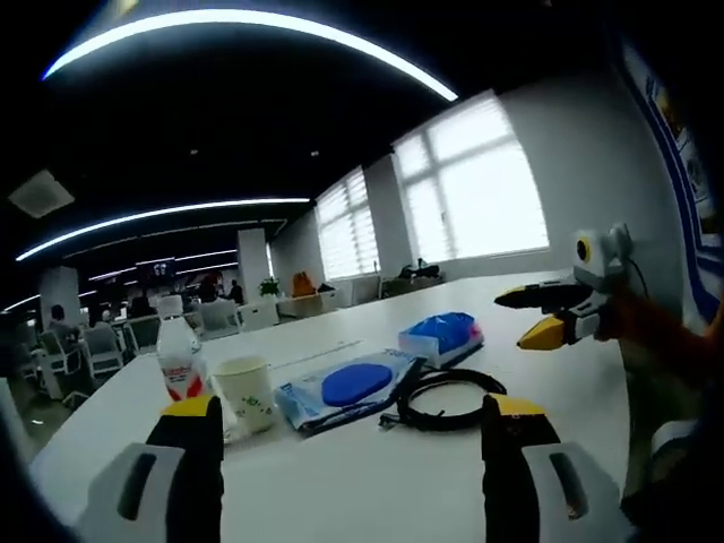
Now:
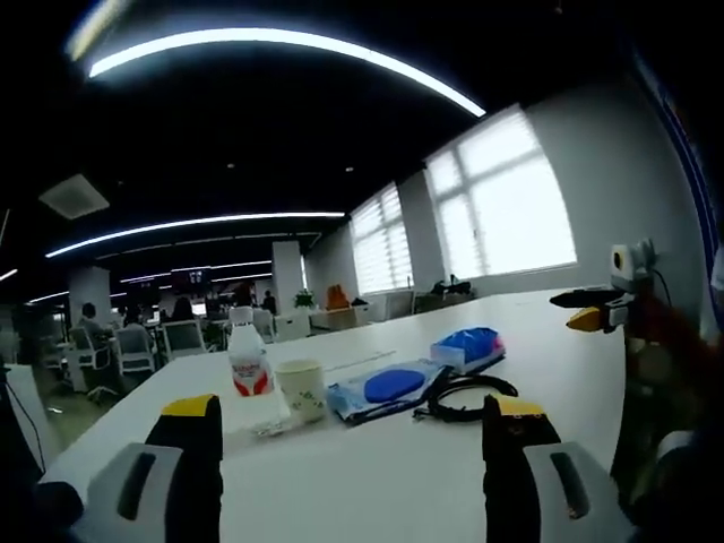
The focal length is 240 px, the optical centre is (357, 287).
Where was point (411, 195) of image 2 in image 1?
[377, 178]
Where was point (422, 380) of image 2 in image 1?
[389, 376]
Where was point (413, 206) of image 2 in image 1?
[379, 190]
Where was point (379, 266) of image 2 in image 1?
[345, 251]
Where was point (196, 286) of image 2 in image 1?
[161, 279]
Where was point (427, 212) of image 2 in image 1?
[393, 195]
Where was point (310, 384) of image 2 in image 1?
[255, 386]
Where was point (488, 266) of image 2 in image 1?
[456, 250]
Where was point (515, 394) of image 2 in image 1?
[502, 390]
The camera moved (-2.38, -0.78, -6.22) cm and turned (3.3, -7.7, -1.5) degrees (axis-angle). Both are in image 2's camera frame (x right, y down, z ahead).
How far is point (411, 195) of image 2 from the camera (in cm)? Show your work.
Match in image 1: (377, 178)
Lens distortion: too large to triangulate
Depth ≈ 361.4 cm
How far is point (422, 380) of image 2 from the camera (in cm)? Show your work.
Match in image 1: (389, 376)
Lens distortion: too large to triangulate
Depth ≈ 37.8 cm
